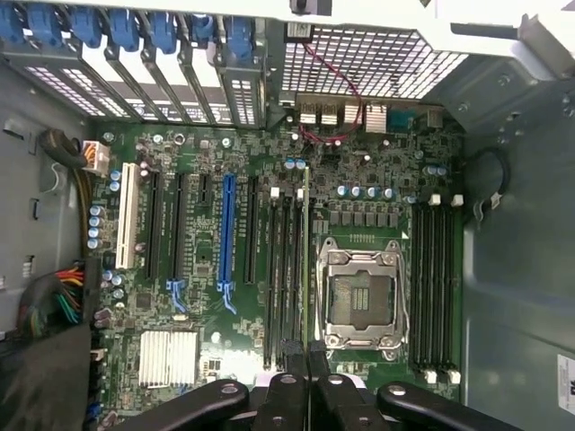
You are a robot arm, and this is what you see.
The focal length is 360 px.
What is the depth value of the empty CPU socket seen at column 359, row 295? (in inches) 11.8 inches
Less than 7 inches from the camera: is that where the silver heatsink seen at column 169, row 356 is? no
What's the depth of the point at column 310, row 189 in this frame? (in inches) 12.1 inches
